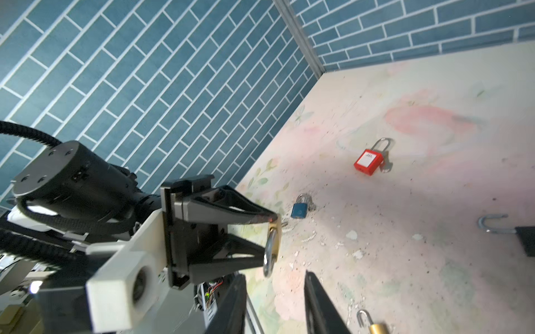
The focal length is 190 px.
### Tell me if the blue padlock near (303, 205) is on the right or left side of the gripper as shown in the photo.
right

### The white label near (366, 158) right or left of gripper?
right

